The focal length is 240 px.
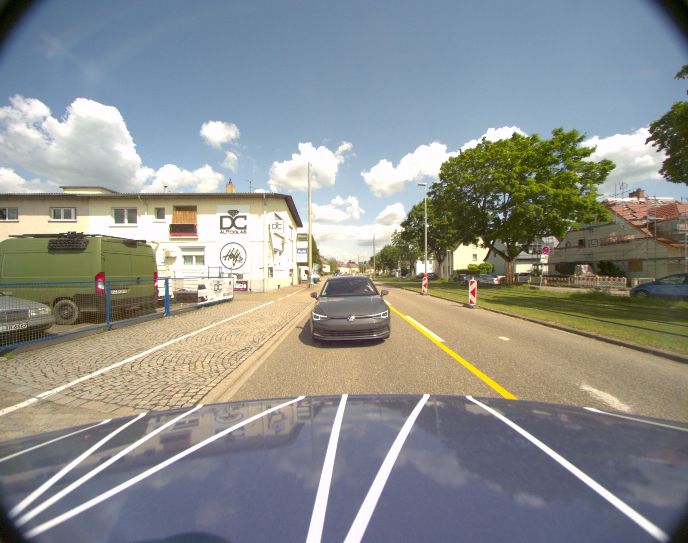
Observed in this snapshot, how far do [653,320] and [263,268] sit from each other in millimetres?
19279

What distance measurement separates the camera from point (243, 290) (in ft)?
58.8

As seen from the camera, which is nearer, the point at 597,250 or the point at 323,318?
the point at 323,318

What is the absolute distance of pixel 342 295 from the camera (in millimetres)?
7983

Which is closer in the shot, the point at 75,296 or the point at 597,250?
the point at 75,296

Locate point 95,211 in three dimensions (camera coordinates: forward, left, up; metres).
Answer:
(17.92, 18.55, 4.64)

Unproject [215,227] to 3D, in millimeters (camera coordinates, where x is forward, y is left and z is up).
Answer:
(17893, 9577, 3435)

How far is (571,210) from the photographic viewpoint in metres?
20.6

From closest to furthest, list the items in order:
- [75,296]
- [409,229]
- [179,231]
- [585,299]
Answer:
1. [75,296]
2. [585,299]
3. [179,231]
4. [409,229]

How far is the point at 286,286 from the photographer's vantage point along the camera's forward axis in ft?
76.4

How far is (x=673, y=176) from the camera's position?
34.1 ft

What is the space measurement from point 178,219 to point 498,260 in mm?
50336

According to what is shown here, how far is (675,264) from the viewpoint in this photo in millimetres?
22009

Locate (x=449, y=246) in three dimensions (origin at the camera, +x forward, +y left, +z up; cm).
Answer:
(3632, -1570, 412)

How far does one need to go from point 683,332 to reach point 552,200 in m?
14.3

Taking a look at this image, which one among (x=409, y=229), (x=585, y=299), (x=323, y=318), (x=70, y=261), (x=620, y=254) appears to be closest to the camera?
(x=323, y=318)

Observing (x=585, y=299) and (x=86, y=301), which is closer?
(x=86, y=301)

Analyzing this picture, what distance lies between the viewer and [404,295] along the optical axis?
17179 millimetres

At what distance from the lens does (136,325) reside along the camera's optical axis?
23.9 feet

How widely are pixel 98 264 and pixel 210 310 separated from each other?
13.3ft

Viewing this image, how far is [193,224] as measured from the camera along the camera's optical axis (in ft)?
58.0

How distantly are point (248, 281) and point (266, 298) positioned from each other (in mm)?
3363

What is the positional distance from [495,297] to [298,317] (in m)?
13.6
